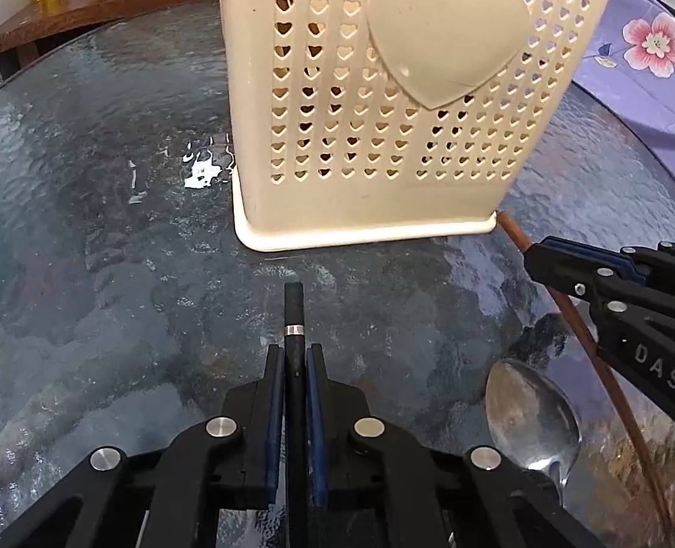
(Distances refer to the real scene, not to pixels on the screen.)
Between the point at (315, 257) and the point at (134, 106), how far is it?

About 18.6 centimeters.

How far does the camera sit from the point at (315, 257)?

About 16.5 centimeters.

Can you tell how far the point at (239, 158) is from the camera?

About 12.6 centimeters.

